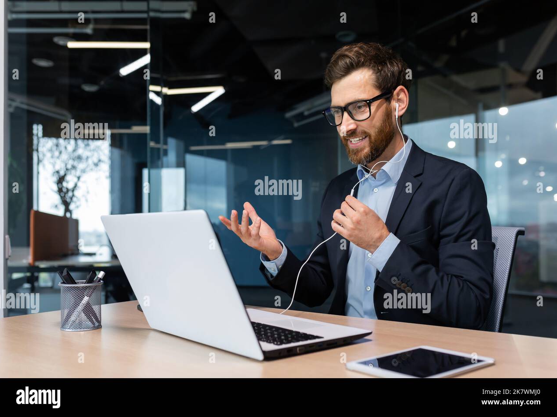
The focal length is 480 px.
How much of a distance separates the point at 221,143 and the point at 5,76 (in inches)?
78.4

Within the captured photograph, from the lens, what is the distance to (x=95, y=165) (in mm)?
3878

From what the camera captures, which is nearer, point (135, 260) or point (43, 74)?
point (135, 260)

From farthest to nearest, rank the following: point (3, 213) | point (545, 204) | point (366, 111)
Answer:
point (545, 204) → point (3, 213) → point (366, 111)

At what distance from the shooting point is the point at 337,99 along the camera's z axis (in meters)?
1.75

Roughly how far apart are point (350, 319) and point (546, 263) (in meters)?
3.09

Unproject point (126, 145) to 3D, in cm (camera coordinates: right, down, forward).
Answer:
(-125, -52, 396)

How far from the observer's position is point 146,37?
3955 millimetres

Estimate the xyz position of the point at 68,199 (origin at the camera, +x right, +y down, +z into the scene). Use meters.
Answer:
(-1.66, -0.07, 3.81)

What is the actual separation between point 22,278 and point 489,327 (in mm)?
3356

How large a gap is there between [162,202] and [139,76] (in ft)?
3.60

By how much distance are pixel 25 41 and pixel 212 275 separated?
3.74 metres

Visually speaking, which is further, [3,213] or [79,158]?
[79,158]

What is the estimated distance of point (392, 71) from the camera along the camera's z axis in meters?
1.75

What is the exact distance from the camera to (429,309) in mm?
1357

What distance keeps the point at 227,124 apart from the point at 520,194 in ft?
7.85

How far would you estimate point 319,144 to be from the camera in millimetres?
3902

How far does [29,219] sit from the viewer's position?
365cm

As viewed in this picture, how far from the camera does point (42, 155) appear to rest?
12.3ft

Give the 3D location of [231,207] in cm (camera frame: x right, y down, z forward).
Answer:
(-39, -1, 395)

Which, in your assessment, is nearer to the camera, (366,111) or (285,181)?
(366,111)

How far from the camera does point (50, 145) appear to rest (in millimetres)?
3763

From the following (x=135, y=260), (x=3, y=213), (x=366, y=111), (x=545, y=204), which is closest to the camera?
(x=135, y=260)
